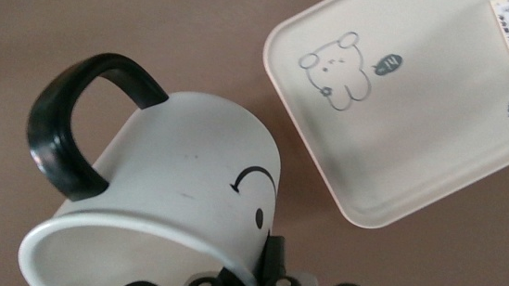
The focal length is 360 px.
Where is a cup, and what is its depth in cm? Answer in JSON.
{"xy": [173, 204], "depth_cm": 11.9}
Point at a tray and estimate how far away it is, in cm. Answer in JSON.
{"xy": [404, 94], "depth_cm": 34.2}
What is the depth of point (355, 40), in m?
0.332
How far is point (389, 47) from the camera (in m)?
0.334
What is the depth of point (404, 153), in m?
0.351
